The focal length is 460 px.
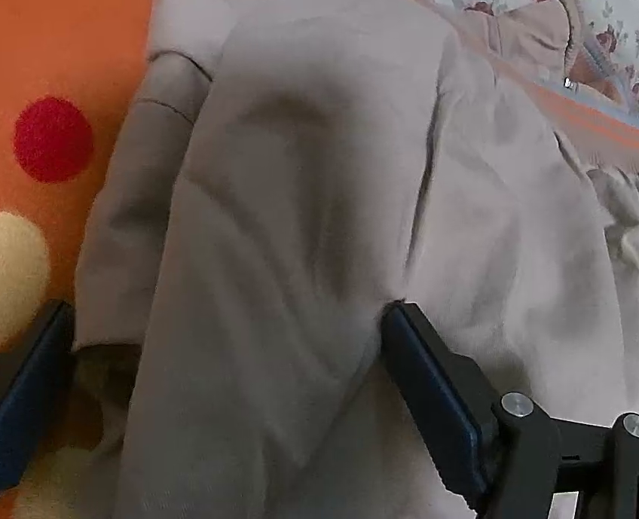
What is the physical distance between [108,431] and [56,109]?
10.3cm

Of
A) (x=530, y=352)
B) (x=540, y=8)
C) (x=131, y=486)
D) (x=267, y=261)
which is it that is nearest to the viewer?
(x=131, y=486)

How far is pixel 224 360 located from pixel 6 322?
0.203 feet

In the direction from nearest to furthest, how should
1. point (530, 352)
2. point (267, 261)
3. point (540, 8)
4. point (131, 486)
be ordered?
point (131, 486), point (267, 261), point (530, 352), point (540, 8)

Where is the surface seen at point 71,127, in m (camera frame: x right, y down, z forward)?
(-0.079, -0.042, 0.130)

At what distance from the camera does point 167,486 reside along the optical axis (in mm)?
81

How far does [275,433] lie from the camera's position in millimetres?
92

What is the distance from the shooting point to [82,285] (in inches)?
3.66

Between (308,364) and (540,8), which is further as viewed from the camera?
(540,8)

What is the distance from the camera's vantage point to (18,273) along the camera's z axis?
0.106 meters

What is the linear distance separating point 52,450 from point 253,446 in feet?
0.173

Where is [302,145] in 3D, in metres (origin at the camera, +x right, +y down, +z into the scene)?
(-0.004, -0.028, 0.114)

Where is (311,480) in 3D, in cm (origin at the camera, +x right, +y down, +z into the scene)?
(0.0, 5.0, 9.7)

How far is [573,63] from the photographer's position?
0.845 ft

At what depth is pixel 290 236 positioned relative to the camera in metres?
0.106

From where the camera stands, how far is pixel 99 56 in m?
0.146

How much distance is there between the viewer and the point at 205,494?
83mm

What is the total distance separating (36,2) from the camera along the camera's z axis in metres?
0.142

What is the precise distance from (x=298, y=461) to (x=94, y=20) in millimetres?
172

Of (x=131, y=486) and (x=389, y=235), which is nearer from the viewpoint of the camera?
(x=131, y=486)

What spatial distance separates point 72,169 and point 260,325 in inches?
3.14

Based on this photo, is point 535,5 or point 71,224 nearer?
point 71,224
